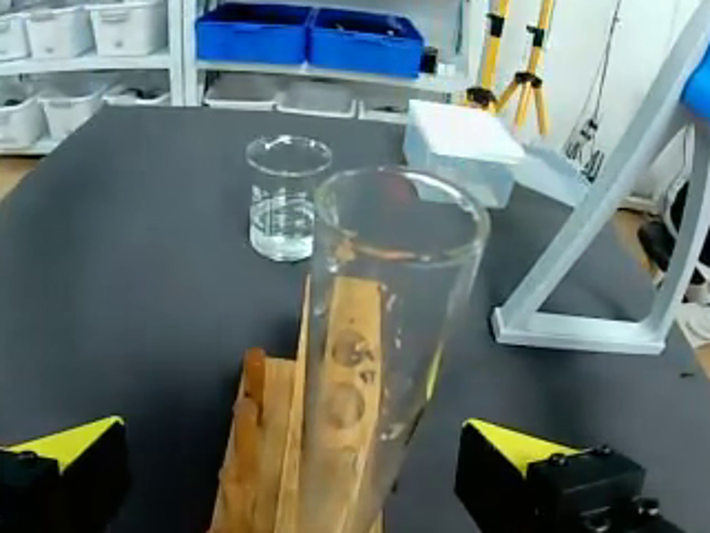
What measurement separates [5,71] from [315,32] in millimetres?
1449

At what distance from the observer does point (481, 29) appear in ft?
6.332

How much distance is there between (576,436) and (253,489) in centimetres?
20.6

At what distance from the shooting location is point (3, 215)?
36.3cm

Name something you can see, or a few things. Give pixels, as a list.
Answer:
- clear test tube [381, 346]

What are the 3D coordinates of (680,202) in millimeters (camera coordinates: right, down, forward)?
(1166, -218, 1352)

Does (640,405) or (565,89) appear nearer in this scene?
(640,405)

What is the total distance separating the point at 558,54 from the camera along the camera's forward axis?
2075 mm

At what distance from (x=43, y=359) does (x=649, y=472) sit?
1.361ft

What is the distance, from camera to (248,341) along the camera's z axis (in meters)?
0.300

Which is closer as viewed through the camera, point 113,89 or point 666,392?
point 666,392

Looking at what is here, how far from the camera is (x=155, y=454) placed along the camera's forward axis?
8.82 inches

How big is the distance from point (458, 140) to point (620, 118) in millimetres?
2445

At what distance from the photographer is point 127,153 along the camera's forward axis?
484mm

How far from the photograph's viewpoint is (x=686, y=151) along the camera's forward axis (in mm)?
2261

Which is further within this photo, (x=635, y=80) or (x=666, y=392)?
(x=635, y=80)

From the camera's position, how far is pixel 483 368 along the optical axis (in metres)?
0.309

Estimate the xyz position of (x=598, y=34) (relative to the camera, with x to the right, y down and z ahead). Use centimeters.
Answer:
(131.4, -118.9, 198.6)
